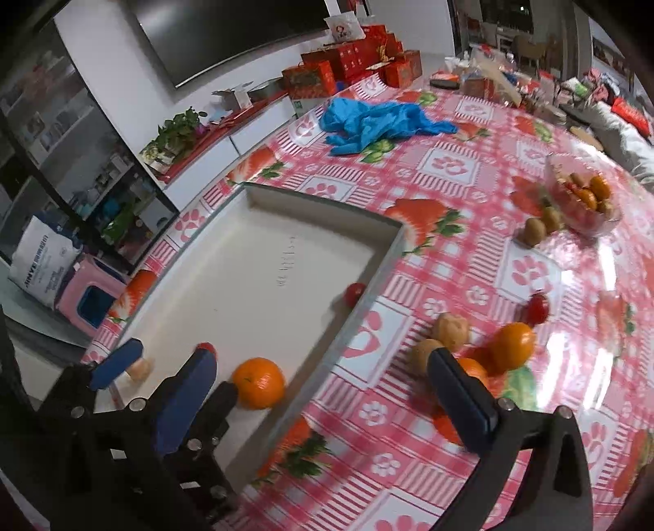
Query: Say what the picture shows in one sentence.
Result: Black gripper jaws reach over a table with a patterned cover, where a pale tray, oranges, small red fruits, brown roundish items and a blue cloth are laid out in a cluttered room.
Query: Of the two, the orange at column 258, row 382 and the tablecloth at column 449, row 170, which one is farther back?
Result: tablecloth
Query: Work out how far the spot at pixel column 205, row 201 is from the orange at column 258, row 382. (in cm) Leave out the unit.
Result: 25.1
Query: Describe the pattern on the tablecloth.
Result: Pink and white checks with strawberries, flowers and hearts
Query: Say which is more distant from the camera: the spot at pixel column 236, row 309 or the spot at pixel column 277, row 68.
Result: spot at pixel column 277, row 68
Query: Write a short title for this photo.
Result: Robot grippers over a fruit-strewn table
